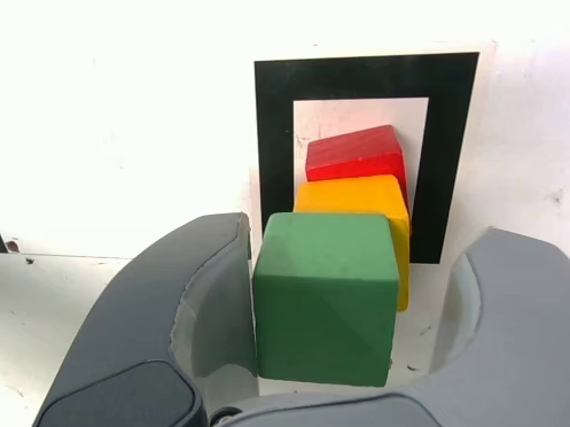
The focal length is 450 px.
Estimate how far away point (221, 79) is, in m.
0.213
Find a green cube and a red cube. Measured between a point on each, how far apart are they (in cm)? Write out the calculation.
Green cube: pixel (327, 278), depth ≈ 11.4 cm
Red cube: pixel (369, 152), depth ≈ 18.6 cm
Difference in the image plane ≈ 5.9 cm
Depth difference = 18.6 − 11.4 = 7.2 cm
Distance = √(difference in the image plane² + depth difference²) = √(5.9² + 7.2²) = 9.3 cm
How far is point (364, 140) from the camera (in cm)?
20.0
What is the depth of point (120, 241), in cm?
27.2
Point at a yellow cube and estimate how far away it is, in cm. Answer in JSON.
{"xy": [377, 194], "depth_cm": 17.0}
